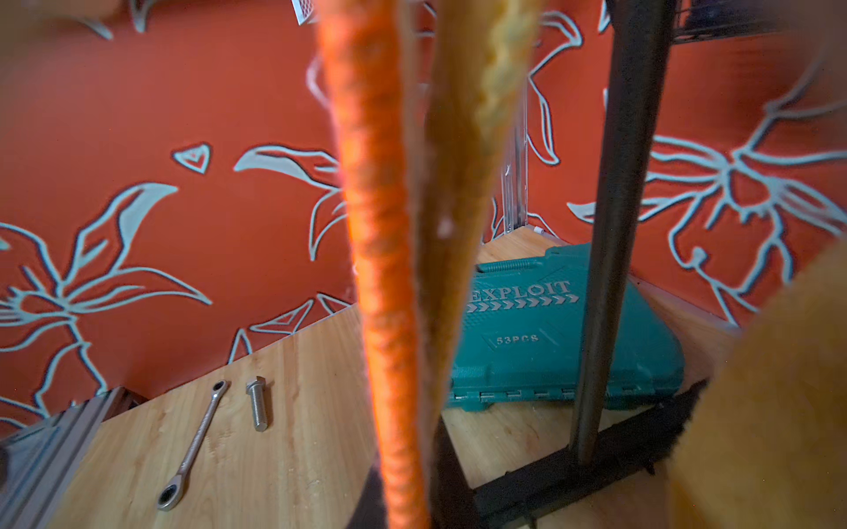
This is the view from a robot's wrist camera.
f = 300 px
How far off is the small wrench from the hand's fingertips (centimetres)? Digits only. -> 35.7
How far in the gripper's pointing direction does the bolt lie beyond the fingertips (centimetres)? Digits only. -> 20.4
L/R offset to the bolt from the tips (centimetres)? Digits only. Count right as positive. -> -20.0
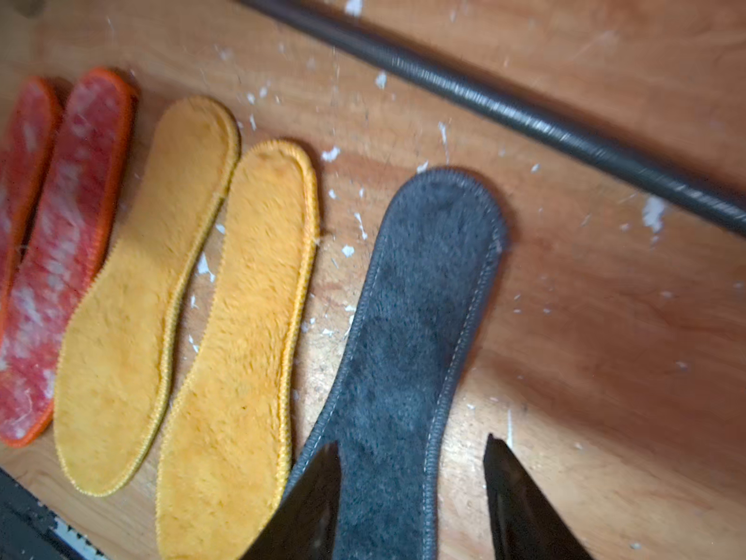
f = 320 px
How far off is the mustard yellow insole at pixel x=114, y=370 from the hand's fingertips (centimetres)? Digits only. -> 21.3
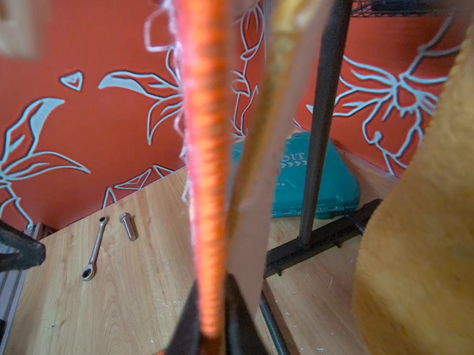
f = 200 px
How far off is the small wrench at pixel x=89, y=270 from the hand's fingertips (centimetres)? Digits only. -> 38.2
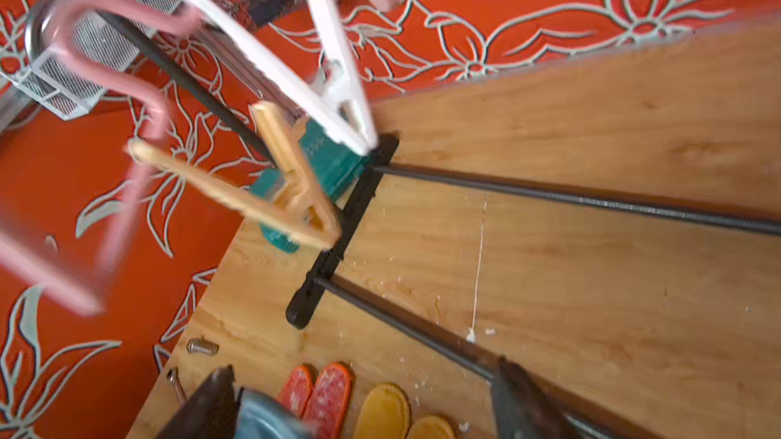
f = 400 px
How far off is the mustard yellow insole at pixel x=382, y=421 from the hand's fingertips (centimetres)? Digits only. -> 38.0
